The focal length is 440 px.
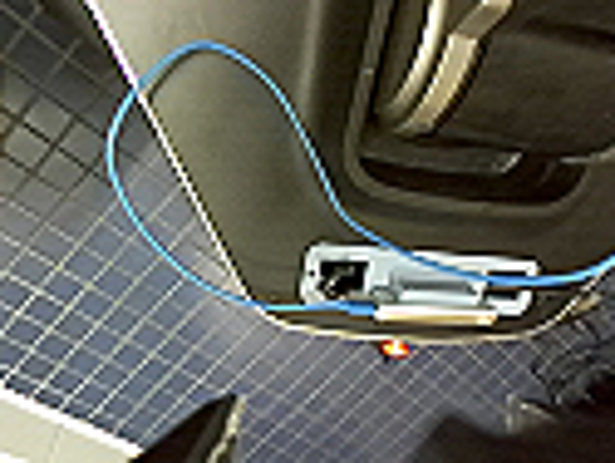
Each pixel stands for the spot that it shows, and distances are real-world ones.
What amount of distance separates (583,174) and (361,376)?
2.049 ft

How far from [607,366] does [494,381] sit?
27.7 cm

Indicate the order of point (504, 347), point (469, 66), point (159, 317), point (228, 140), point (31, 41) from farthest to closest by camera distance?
point (504, 347) → point (159, 317) → point (31, 41) → point (228, 140) → point (469, 66)

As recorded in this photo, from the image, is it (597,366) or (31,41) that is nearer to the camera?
(31,41)

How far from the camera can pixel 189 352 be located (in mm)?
764

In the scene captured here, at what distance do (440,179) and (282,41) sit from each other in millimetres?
173

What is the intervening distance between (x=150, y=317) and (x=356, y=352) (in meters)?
0.39

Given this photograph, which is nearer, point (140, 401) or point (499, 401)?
point (140, 401)

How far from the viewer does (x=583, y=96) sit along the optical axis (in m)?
0.27

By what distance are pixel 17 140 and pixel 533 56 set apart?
614 millimetres

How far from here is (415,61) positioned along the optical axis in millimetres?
257

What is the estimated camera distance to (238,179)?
1.085 feet

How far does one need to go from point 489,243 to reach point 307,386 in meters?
0.57

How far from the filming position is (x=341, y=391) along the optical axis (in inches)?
34.60

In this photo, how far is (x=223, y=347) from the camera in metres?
0.78

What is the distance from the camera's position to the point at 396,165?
392mm

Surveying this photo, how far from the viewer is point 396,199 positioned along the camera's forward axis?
0.33m

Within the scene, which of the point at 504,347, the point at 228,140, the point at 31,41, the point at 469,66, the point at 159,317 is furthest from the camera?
the point at 504,347

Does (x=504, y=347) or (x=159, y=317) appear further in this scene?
(x=504, y=347)

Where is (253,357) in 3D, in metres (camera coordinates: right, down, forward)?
(-0.100, 0.230, 0.798)

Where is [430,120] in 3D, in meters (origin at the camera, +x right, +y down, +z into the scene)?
(0.075, -0.068, 0.273)

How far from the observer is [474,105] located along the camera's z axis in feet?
0.87

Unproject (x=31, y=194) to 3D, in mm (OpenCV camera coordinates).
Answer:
(-389, -52, 610)
